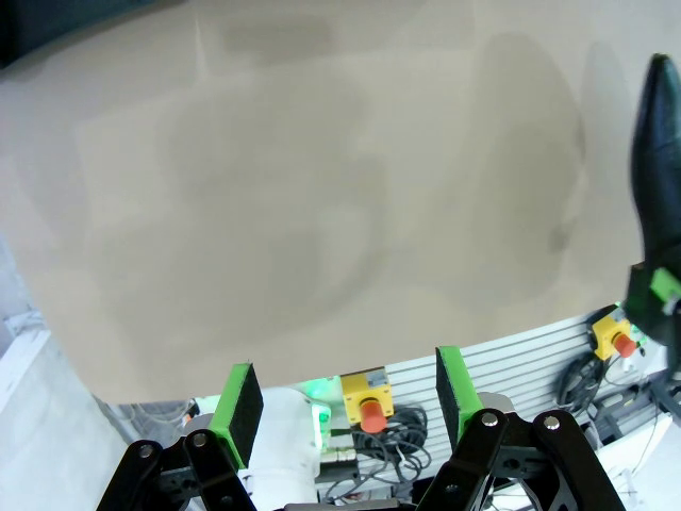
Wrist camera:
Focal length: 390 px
1. The point at (486, 213) from the point at (295, 302), distance? Use centimetres. Leave out the unit.
20.6
2. Of the point at (378, 198) and the point at (558, 418), which lies nearer to the camera?
point at (558, 418)
3. Please tell me the depth of the point at (466, 355) as seen from the camera. Use centimetres. Leave out the unit.
62.0
4. Say which is more distant from the camera: the point at (612, 358) or the point at (295, 302).
point at (612, 358)
5. So how far away from us is the point at (67, 243) in this picture? Use centimetres. Leave out the unit.
30.8
6. Between the point at (558, 418) and the point at (612, 358), what's the distance? Use centimetres. Leave out the unit.
80.3
